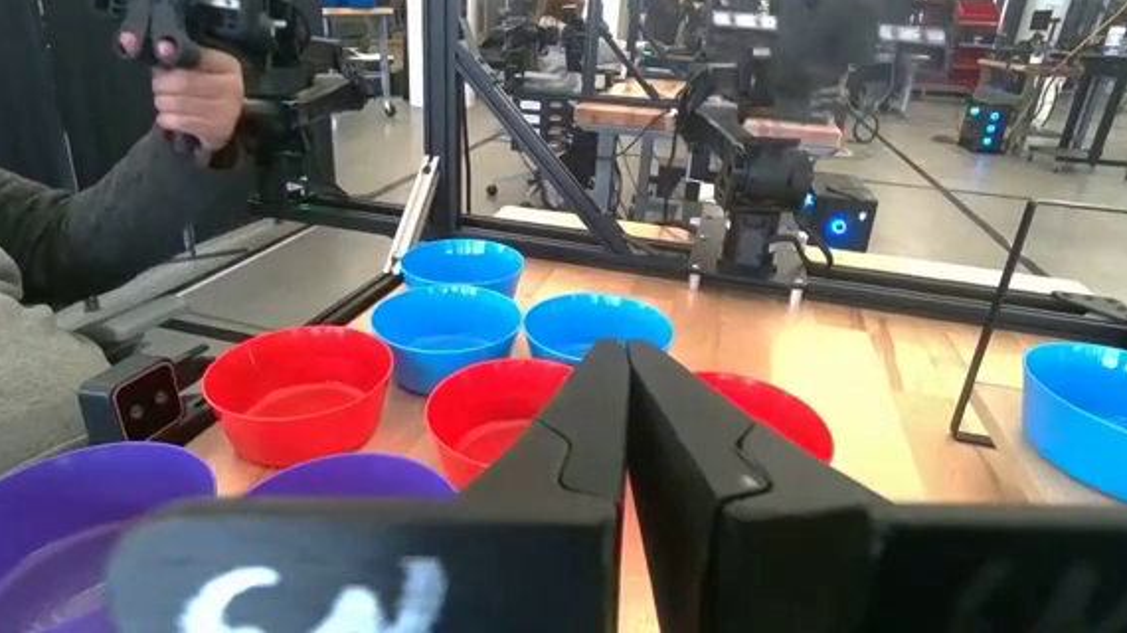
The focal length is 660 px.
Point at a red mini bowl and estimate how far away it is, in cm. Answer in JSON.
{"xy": [297, 382], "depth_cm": 42.1}
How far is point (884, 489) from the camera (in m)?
0.368
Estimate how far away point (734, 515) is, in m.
0.060
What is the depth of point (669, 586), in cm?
8.1
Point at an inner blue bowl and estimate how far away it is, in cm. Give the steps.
Pixel: (574, 319)
Endpoints: (528, 335), (663, 314)
Size in pixels = √((663 - 528)² + (335 - 314)²) = 137 px
Physical size ≈ 9.6 cm
Depth = focal length · physical size / size in pixels = 660 · 9.6 / 137 = 46.2 cm
